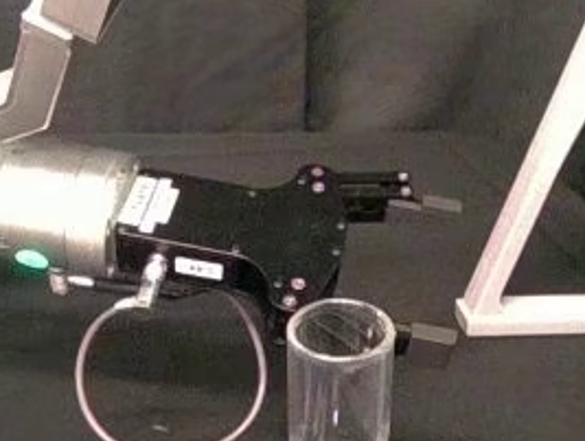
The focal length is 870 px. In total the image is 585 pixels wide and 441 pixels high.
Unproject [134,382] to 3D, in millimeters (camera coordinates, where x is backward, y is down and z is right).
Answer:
(-456, 86, -84)

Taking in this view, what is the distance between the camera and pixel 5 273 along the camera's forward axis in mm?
553

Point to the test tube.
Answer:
(338, 426)

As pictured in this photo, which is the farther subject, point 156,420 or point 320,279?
point 156,420

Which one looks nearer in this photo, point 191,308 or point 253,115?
point 191,308

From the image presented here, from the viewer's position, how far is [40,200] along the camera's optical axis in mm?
362

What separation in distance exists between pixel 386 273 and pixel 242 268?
24.6 centimetres

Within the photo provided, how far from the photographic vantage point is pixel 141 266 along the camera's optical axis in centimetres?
37.5

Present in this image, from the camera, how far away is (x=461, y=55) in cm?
82.7

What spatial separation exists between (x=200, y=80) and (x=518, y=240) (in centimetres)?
38.9

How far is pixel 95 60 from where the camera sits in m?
0.78

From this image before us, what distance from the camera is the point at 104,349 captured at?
0.48 m

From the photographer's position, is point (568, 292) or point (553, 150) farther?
point (568, 292)

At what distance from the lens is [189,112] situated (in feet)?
2.66

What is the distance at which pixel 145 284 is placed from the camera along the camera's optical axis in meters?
0.36

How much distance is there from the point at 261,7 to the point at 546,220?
308mm

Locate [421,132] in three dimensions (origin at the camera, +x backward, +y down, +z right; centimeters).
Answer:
(-84.9, -8.6, 12.6)

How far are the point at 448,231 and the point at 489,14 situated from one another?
262mm
